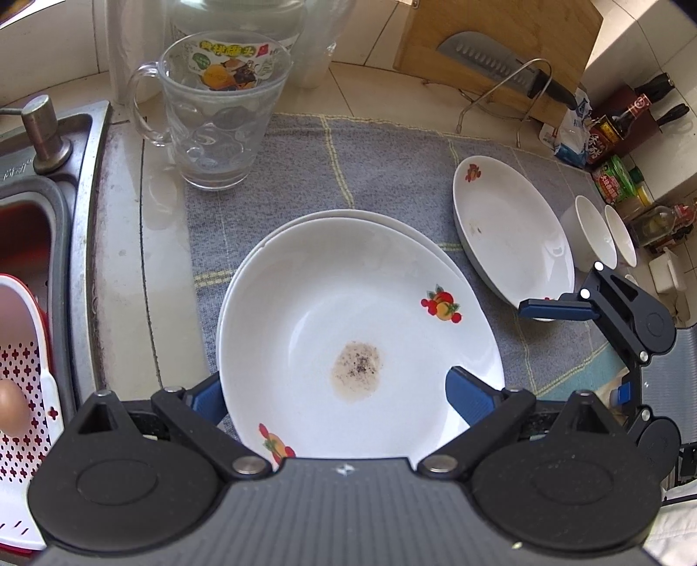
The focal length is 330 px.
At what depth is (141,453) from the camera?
0.055 meters

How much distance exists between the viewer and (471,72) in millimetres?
292

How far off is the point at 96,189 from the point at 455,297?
27.2cm

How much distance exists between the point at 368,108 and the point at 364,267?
22.6 cm

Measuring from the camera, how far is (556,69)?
0.318m

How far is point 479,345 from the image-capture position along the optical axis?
19.3 cm

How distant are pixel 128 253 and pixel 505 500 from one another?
23.0 cm

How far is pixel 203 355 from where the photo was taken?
179 millimetres

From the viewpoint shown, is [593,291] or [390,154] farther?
[390,154]

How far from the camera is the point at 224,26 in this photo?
0.164 m

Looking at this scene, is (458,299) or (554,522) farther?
(458,299)

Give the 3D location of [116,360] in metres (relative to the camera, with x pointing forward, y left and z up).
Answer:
(0.159, 0.139, -0.042)

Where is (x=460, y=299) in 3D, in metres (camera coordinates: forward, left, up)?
(0.200, -0.073, -0.005)

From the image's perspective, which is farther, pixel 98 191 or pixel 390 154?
pixel 390 154

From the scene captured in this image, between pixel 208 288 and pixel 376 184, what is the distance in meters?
0.164

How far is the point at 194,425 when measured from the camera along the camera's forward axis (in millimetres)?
73

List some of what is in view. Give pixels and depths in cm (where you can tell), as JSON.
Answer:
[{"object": "sink", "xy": [82, 182], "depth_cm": 17.4}, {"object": "grey cloth", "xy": [391, 165], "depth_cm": 29.1}, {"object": "red-and-white colander", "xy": [21, 370]}, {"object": "top plate", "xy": [348, 305], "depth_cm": 18.9}, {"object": "glass mug", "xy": [213, 122]}, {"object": "knife", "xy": [501, 57], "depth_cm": 27.7}]

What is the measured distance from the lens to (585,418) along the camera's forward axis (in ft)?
0.234
